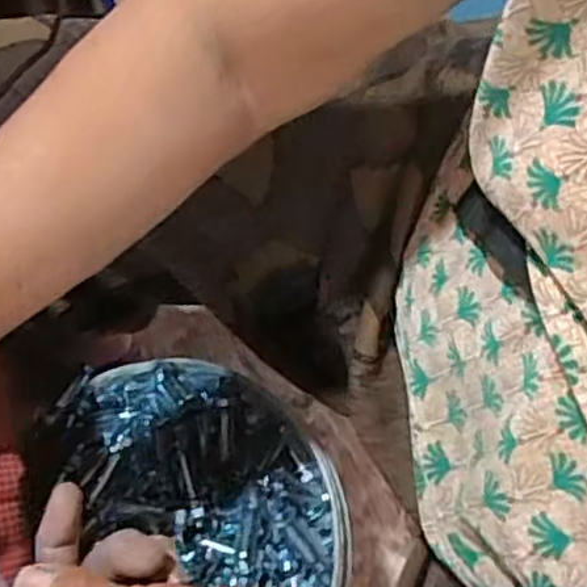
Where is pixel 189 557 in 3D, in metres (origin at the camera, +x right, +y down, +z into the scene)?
(-0.067, 0.164, 0.541)

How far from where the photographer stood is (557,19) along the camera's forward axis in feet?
0.837

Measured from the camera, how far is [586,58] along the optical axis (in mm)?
259

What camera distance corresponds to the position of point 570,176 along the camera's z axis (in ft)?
0.902

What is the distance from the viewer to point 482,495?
362mm

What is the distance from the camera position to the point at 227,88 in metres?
0.336

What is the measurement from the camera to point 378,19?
11.71 inches

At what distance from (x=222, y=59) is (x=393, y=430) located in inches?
9.39

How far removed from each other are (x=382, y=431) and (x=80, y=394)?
10.52 inches

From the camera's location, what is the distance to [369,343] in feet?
1.503

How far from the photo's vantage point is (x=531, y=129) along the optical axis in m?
0.287

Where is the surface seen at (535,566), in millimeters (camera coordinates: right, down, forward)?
(100, 109, 349)

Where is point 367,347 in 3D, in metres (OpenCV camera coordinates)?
(0.042, 0.028, 0.459)

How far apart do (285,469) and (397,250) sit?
229 mm

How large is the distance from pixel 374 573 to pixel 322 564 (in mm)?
233

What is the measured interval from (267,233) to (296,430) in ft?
0.631

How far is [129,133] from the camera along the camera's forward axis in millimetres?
328
